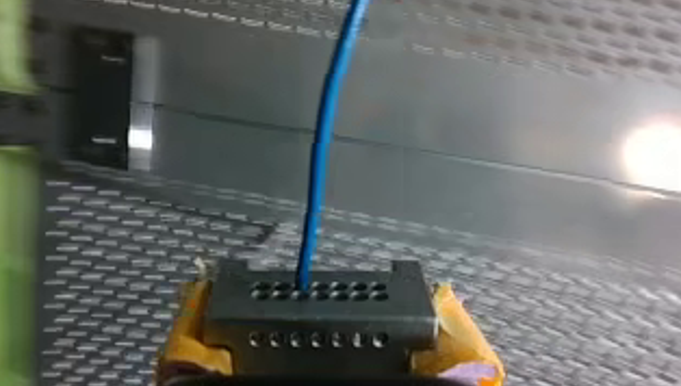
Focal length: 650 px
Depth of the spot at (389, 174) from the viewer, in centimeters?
47.1
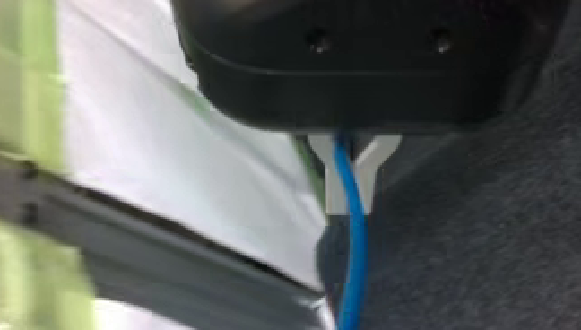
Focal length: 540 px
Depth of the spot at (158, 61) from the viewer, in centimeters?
53.8
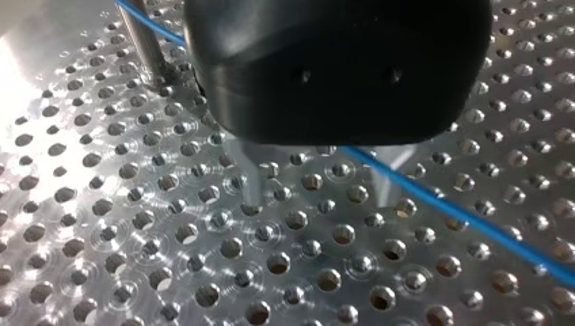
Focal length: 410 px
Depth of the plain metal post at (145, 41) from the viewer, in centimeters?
20.0
